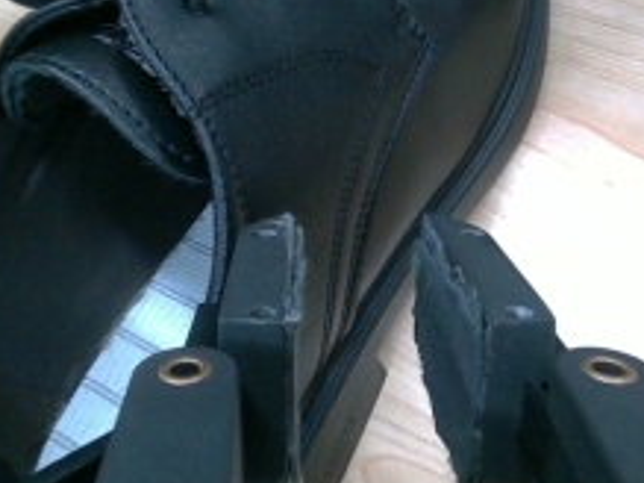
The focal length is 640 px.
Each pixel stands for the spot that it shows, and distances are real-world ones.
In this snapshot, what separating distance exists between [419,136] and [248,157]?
7.1 cm

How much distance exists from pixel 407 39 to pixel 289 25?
0.04m

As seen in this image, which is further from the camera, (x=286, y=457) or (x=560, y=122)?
(x=560, y=122)

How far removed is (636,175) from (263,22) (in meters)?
0.12

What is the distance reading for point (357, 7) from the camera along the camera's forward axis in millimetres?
136

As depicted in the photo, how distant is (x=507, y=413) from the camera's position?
0.258 ft

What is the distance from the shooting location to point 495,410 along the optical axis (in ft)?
0.26

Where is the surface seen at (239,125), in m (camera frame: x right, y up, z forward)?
(-0.014, 0.019, 0.106)

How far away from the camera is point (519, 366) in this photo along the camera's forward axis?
0.251 ft

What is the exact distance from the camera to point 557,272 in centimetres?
17.1

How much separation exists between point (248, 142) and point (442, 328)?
4.1cm

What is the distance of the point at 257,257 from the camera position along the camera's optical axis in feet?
0.29

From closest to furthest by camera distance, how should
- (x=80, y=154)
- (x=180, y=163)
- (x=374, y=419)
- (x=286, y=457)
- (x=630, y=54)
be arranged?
(x=286, y=457), (x=180, y=163), (x=80, y=154), (x=374, y=419), (x=630, y=54)

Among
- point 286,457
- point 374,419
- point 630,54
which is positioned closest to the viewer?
point 286,457

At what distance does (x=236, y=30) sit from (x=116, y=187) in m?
0.06

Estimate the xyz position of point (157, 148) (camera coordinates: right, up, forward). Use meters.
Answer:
(-0.029, 0.016, 0.110)

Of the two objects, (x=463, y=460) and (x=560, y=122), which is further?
(x=560, y=122)

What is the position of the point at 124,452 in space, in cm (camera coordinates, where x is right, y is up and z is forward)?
(-1.8, -1.9, 5.8)

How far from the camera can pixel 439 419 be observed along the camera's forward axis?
93 mm

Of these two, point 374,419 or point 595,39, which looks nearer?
point 374,419

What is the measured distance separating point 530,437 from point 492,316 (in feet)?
0.05

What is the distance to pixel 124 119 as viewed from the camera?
115 mm

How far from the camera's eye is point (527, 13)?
7.62 inches
